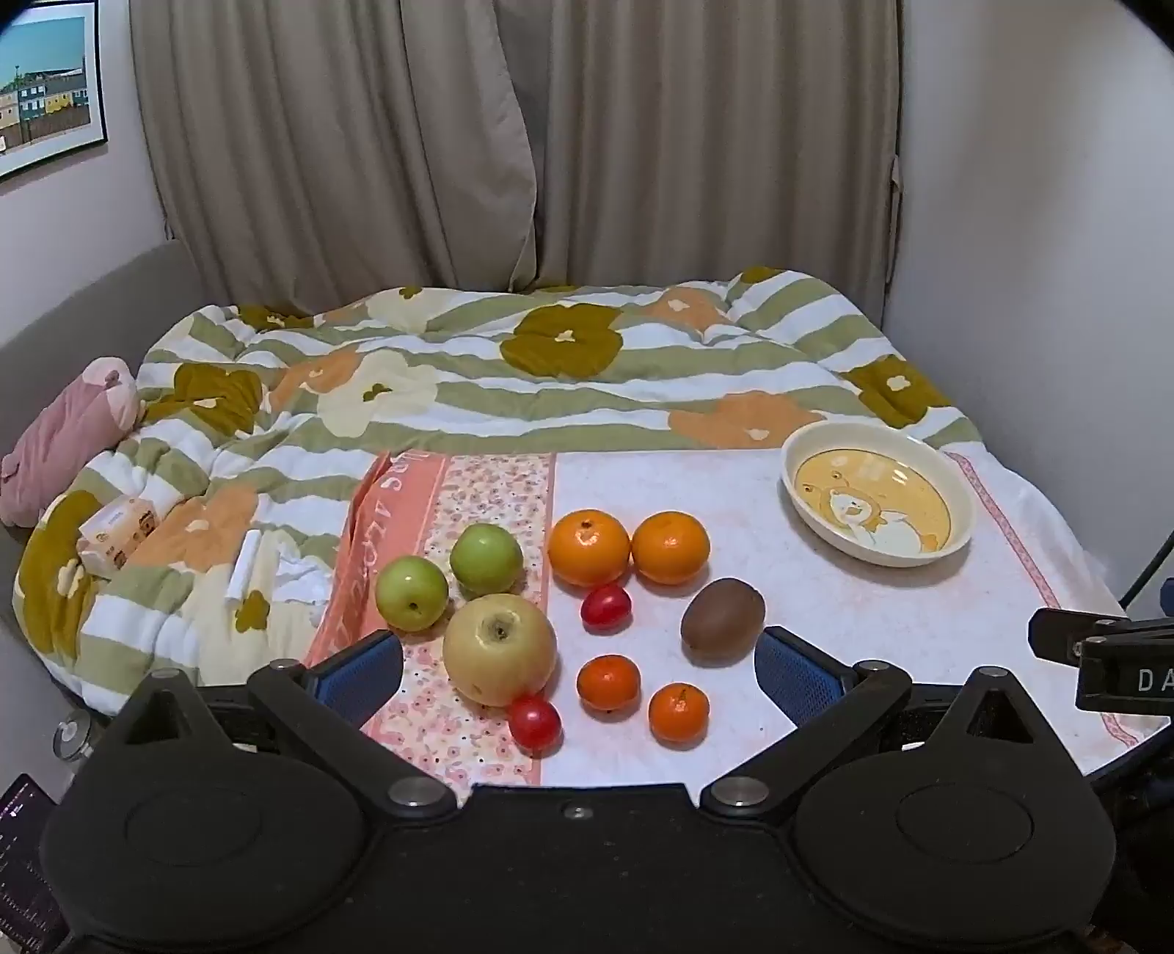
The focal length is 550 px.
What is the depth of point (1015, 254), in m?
0.795
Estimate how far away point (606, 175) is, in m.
1.232
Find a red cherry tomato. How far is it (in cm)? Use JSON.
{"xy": [536, 723], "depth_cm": 31.1}
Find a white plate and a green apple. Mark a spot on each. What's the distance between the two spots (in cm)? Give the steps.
White plate: pixel (890, 548), depth: about 42.1 cm
Green apple: pixel (409, 588), depth: about 36.9 cm
Difference in the image plane: about 38.9 cm
Depth difference = 42.1 - 36.9 = 5.2 cm
Distance = sqrt(difference in the image plane^2 + depth difference^2) = sqrt(38.9^2 + 5.2^2) = 39.2 cm
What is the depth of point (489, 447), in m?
0.898
